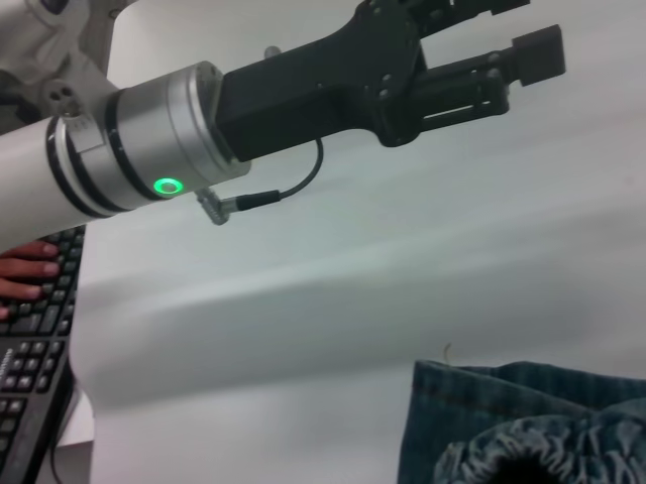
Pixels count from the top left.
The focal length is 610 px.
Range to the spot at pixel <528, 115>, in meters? 0.399 m
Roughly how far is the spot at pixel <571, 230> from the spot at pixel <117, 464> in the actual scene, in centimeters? 28.0 cm
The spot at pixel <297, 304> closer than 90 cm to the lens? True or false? true
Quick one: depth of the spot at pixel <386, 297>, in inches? 13.7 in
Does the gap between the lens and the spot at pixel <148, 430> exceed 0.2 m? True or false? true
